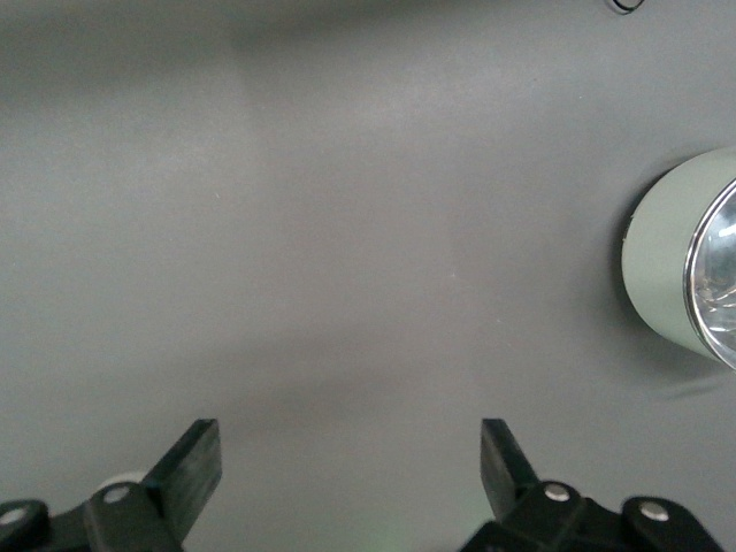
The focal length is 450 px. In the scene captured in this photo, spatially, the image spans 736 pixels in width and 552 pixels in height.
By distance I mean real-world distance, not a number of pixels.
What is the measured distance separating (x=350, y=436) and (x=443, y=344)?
181 mm

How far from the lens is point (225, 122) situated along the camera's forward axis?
524 millimetres

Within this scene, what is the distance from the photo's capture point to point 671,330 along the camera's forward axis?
501 mm

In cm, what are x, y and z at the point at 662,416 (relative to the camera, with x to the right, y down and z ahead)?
(40.8, 19.4, 61.6)

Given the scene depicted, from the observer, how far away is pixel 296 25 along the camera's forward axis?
0.505 metres

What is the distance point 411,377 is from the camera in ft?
1.951

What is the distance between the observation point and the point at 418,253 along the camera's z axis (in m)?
0.561

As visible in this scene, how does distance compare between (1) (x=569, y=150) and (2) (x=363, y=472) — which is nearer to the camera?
(1) (x=569, y=150)

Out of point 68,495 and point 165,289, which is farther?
point 68,495

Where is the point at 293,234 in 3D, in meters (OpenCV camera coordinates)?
(-0.096, -0.054, 0.553)

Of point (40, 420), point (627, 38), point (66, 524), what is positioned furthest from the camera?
point (40, 420)

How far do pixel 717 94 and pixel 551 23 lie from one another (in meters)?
0.220

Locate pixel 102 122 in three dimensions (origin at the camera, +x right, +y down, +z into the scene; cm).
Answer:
(-31.7, -18.4, 52.1)

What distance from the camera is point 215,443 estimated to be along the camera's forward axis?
0.569ft

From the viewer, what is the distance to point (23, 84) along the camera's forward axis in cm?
51.2

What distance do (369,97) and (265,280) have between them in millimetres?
256

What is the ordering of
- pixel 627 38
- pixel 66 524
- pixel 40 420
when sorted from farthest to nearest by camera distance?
pixel 40 420
pixel 627 38
pixel 66 524

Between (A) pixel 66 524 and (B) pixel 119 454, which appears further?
(B) pixel 119 454

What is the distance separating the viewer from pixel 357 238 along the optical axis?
55.5 centimetres

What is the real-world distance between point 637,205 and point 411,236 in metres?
0.288

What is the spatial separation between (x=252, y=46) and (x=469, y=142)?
0.908ft

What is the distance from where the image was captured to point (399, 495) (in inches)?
24.86

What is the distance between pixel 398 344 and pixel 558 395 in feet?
0.763
